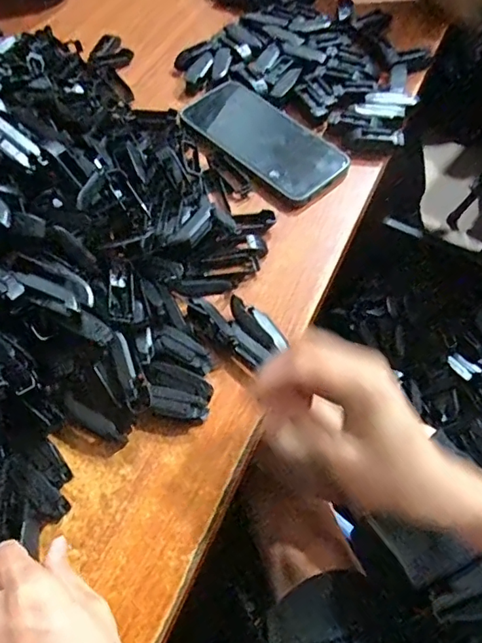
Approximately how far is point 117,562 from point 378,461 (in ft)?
0.55

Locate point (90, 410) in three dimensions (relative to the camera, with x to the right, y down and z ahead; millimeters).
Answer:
(-102, 60, 345)

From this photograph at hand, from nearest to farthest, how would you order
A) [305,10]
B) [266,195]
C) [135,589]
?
[135,589] < [266,195] < [305,10]

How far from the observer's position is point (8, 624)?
0.697 ft

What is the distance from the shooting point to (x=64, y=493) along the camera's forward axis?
32.4cm

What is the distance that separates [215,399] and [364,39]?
1.464 ft

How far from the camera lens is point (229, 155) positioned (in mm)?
476

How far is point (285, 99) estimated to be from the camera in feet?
1.68

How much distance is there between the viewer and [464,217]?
3.986 feet

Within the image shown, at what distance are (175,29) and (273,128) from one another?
0.22m

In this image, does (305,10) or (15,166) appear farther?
(305,10)

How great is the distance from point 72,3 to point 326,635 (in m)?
0.74

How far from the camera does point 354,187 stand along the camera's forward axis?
46.5 centimetres

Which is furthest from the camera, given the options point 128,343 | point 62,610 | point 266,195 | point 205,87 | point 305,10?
point 305,10

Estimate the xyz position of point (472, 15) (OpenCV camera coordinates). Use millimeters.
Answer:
(262, -347, 577)

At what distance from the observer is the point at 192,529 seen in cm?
31.4

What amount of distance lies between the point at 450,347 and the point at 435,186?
2.331 ft

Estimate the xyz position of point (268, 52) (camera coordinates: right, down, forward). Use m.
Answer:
(0.029, -0.291, 0.552)

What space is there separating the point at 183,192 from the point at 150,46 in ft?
0.86

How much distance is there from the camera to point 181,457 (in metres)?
0.34

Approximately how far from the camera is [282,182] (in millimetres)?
456

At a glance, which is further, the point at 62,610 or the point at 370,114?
the point at 370,114

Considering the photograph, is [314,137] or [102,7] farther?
[102,7]
